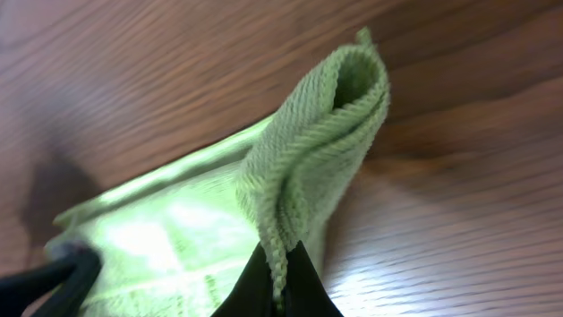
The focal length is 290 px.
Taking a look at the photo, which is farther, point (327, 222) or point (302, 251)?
point (327, 222)

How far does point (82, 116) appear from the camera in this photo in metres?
0.236

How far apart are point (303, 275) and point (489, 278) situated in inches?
4.09

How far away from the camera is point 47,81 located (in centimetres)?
25.5

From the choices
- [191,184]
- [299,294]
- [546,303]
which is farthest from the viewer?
[191,184]

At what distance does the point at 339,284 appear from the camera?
0.498ft

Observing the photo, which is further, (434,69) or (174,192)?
(174,192)

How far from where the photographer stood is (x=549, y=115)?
115mm

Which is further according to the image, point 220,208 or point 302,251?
point 220,208

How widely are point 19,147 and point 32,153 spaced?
0.024 m

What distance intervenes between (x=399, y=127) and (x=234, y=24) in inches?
4.43

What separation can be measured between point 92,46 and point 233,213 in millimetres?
187

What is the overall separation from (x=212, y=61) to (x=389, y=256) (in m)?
0.150

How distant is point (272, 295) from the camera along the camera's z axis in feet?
0.217

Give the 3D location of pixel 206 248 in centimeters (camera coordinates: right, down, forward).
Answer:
(-4.4, 5.3, 16.9)

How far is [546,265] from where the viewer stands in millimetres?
117

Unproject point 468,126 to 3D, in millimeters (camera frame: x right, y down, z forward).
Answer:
(81, -14, 126)

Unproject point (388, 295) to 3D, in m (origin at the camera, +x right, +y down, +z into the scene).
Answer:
(0.052, 0.067, 0.142)

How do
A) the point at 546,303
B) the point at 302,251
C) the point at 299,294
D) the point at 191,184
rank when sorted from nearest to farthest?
the point at 299,294, the point at 302,251, the point at 546,303, the point at 191,184

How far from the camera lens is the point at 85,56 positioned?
233 millimetres

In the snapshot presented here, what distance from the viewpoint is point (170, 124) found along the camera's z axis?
0.197 meters

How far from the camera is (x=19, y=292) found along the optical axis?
7.65 inches

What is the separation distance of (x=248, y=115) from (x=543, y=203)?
143 mm
